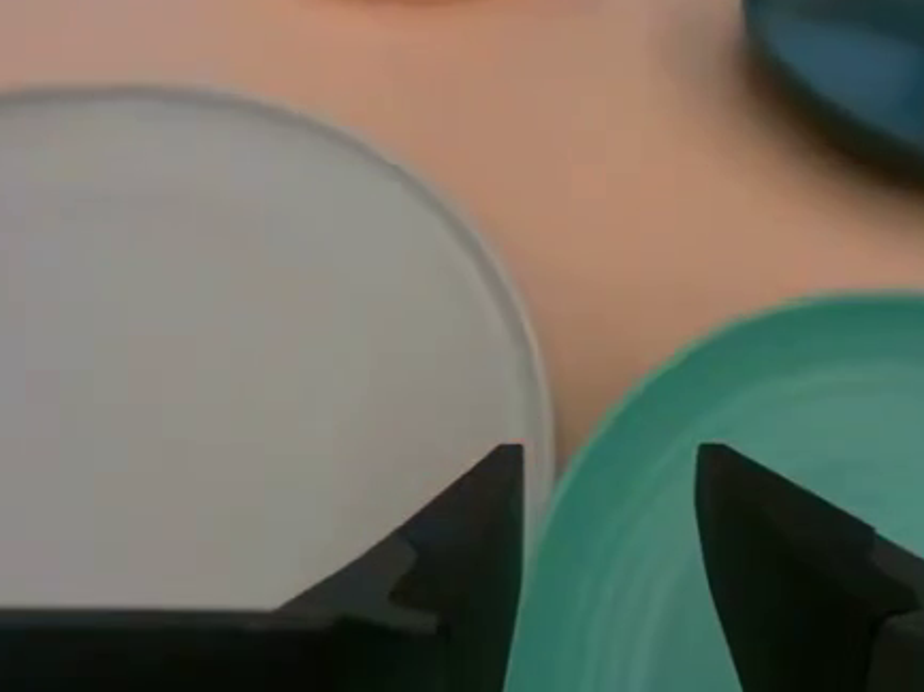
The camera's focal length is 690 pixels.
Q1. What direction should the gripper shift laterally to get farther from the grey plate seen at (199, 353)?
A1. Right

Q2. Is the gripper's fingertip position short of the grey plate seen at (199, 353) after moving 190mm forward? Yes or no?
A2. No

